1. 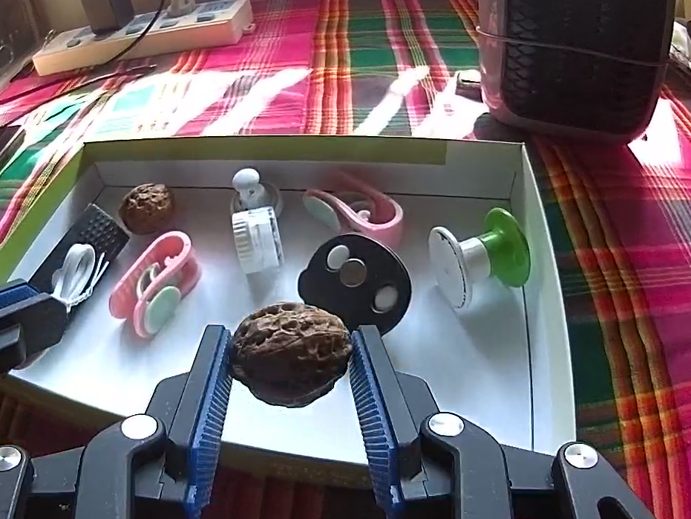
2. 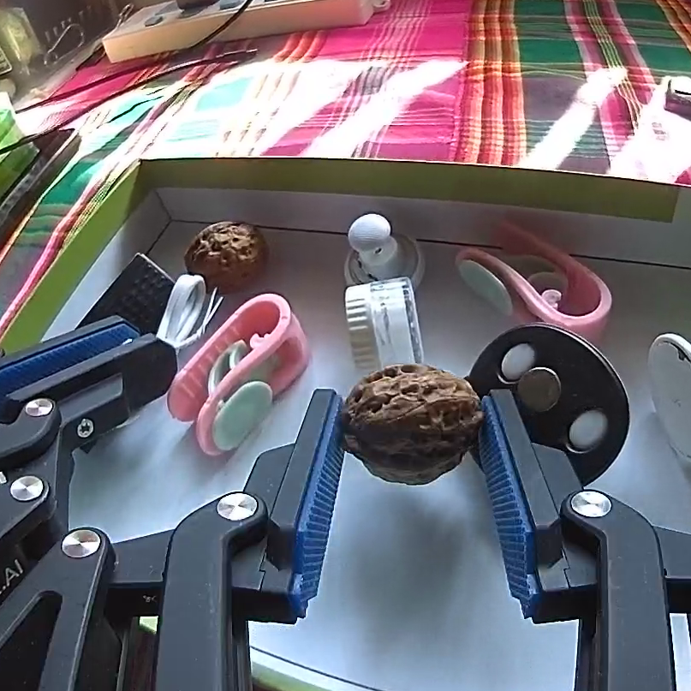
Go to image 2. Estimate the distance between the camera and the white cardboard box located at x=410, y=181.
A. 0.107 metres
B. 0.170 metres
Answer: B
